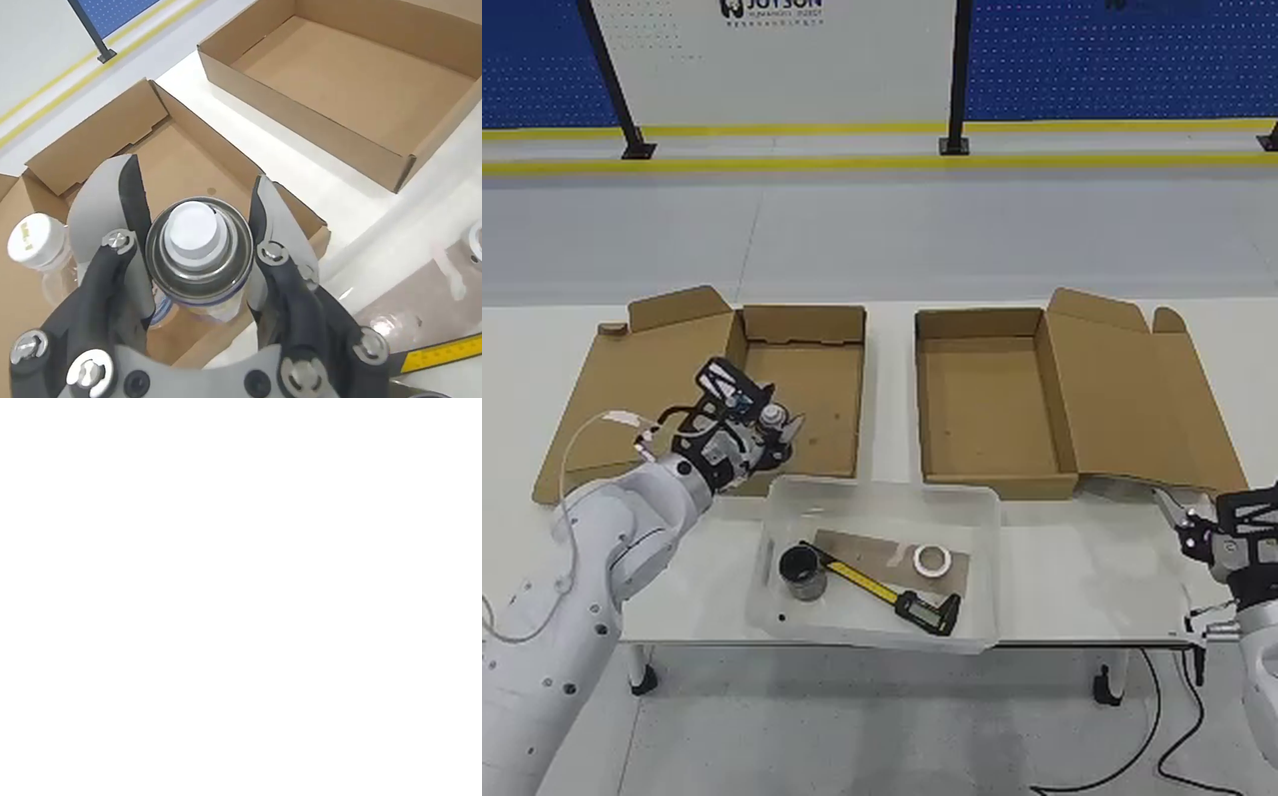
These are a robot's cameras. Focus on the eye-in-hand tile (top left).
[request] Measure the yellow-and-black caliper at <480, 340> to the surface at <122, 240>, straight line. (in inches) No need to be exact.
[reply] 12in
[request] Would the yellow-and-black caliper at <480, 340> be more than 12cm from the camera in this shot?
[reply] yes
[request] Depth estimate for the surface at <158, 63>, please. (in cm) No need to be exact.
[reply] 185cm
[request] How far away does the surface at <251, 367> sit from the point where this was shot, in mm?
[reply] 66mm
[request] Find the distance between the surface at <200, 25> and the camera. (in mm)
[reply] 1970mm
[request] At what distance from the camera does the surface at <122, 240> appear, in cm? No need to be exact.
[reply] 10cm
